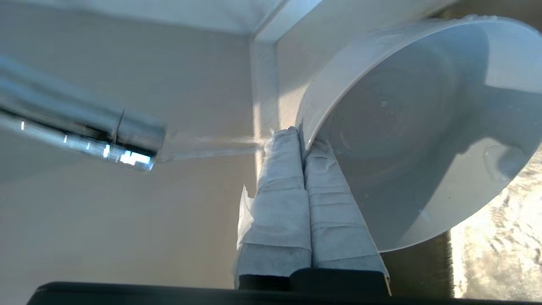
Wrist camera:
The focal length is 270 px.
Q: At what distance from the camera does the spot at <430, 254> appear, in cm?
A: 44.4 cm from the camera.
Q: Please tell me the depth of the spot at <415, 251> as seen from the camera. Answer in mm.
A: About 435 mm.
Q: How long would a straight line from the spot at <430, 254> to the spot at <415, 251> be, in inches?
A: Roughly 1.3 in.
